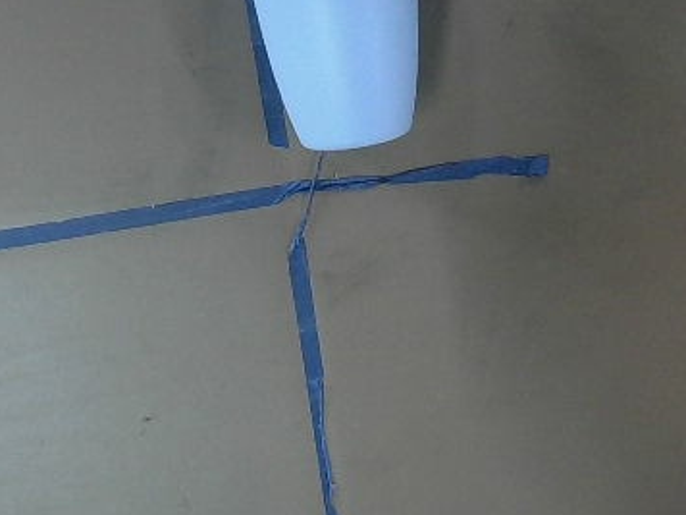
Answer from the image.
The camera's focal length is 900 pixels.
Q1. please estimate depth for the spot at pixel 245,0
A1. approx. 44.4 centimetres

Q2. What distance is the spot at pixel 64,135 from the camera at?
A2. approx. 44.5 centimetres

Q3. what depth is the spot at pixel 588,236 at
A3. approx. 48.1 centimetres

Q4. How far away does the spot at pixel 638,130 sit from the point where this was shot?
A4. approx. 47.3 centimetres

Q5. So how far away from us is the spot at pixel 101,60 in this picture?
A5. approx. 44.1 centimetres

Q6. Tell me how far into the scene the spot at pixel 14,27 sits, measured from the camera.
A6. approx. 43.3 centimetres

